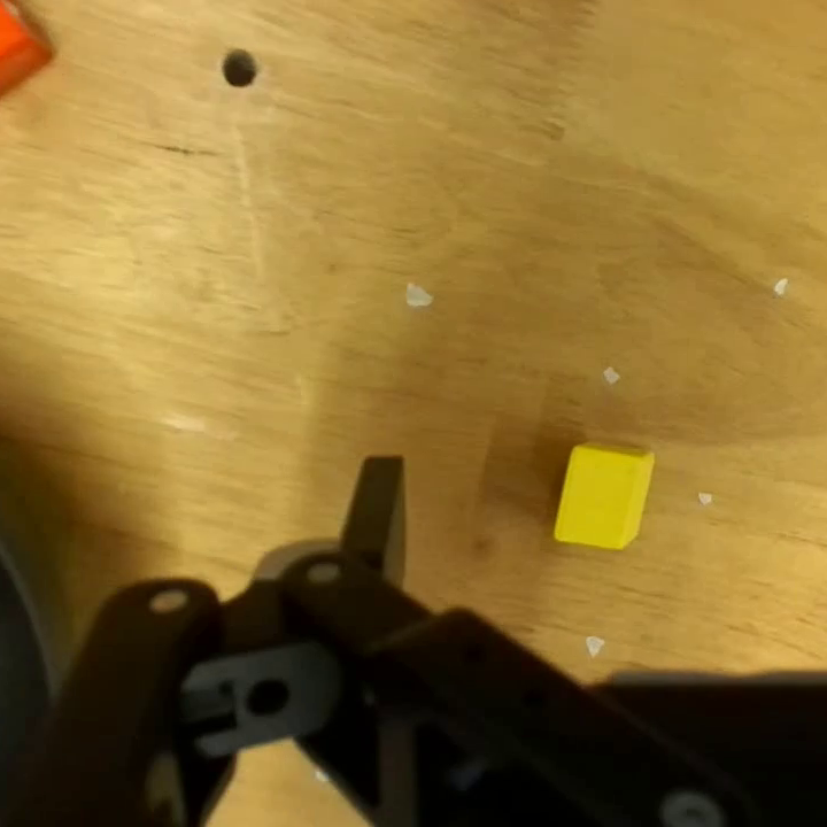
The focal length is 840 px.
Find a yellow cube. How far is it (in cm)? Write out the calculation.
Position in the image: (609, 472)
Opposite edges: (594, 546), (613, 447)
Span in pixels = sqrt((613 - 594)^2 + (546 - 447)^2) = 101 px
Actual span: about 2.9 cm
Distance = focal length * actual span / span in pixels = 840 * 2.9 / 101 = 24.1 cm
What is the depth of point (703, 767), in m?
0.073
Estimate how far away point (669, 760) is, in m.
0.073
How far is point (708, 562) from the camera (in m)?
0.268
